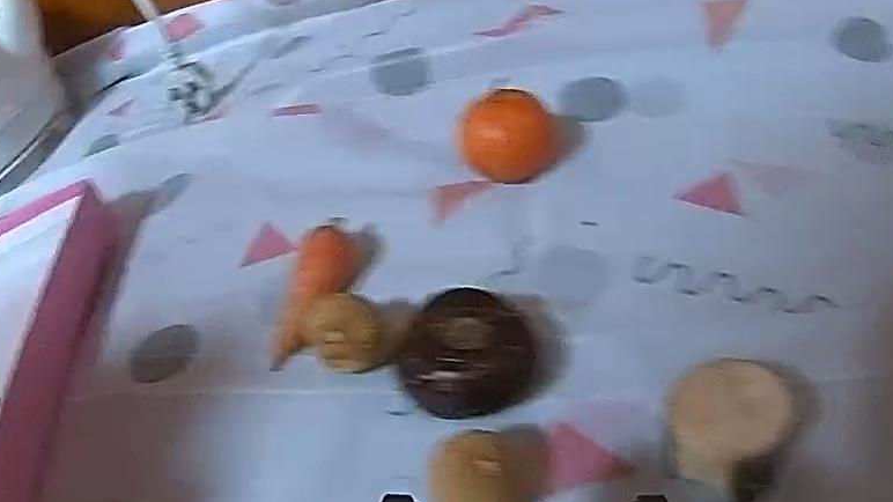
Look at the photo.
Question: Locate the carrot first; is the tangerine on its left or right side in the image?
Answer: right

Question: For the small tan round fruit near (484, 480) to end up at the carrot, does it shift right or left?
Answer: left

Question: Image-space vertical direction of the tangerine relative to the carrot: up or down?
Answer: up

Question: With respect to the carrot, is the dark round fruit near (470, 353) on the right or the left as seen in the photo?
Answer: right

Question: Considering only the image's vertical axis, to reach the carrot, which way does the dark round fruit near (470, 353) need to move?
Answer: up

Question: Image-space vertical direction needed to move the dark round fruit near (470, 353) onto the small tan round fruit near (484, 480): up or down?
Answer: down

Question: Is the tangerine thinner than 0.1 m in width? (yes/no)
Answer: Yes

